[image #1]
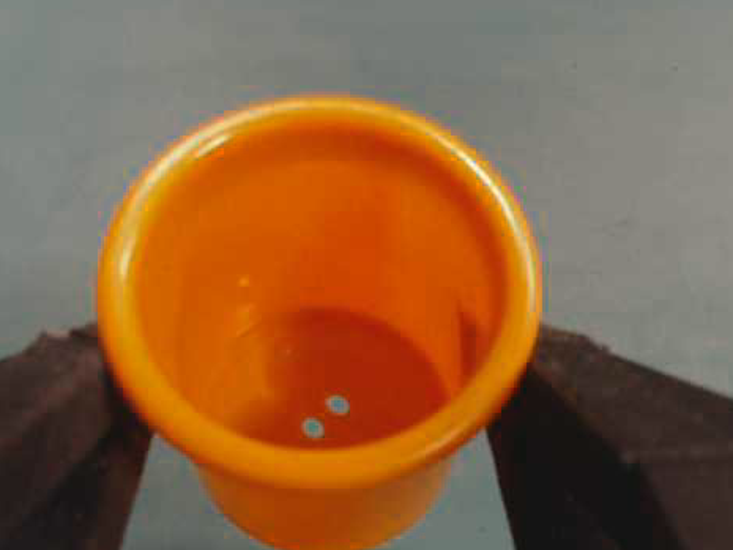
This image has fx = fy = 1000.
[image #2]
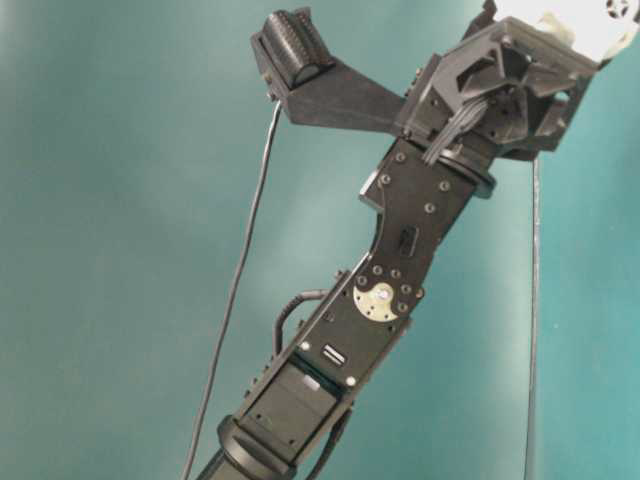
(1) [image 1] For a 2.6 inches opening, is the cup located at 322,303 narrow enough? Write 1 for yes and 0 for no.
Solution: 1
